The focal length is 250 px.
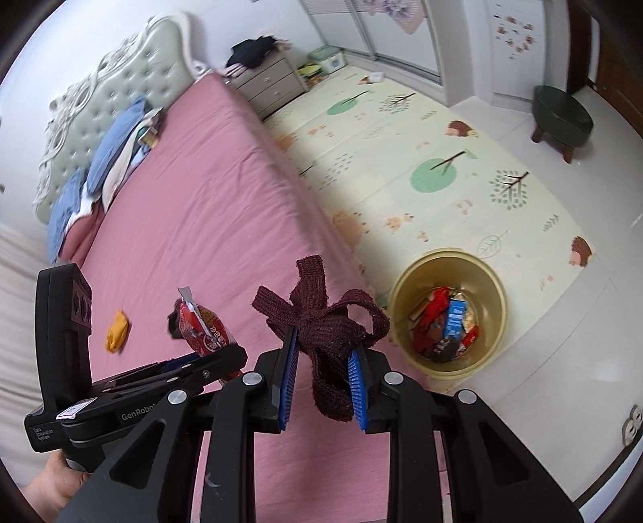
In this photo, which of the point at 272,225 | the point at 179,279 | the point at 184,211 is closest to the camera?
the point at 272,225

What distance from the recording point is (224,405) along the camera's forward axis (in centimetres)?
6.4

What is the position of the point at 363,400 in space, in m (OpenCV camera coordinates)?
(0.014, 0.043, 0.073)

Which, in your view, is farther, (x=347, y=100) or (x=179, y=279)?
(x=347, y=100)

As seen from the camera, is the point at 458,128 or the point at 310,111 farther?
the point at 310,111

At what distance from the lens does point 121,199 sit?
1.013 m

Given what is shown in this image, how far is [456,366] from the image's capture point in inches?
22.86

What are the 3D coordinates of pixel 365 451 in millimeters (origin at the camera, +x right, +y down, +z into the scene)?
(53, 214, 230)

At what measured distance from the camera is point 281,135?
1325mm

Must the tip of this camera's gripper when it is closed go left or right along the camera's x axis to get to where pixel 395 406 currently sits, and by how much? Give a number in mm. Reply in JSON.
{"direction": "right", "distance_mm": 24}

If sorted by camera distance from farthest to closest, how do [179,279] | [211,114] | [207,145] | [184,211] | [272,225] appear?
[211,114]
[207,145]
[184,211]
[179,279]
[272,225]

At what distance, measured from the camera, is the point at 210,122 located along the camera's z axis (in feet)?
2.402

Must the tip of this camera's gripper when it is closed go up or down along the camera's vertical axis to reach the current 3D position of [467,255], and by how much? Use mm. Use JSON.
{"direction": "up", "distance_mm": 70}

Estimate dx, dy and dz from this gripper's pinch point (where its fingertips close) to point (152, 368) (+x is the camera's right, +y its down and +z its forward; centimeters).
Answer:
(-14.4, 4.7, 3.2)

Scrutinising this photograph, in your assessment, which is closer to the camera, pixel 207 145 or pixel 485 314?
pixel 485 314

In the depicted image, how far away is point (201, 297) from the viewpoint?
425mm

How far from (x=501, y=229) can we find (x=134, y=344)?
1215 mm

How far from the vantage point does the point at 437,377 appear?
17.29 inches

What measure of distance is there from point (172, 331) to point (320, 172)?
3.134 ft

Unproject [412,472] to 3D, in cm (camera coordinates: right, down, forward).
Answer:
(2.2, 4.9, 4.2)

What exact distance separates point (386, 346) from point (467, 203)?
2.386 feet

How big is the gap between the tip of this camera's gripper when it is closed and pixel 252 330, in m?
0.253

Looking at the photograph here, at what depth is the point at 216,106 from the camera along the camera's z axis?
789 mm

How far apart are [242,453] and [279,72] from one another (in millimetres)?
1820

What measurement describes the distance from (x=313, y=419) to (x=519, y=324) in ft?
2.378

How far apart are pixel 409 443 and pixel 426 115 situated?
1.331m

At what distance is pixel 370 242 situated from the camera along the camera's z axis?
891 mm
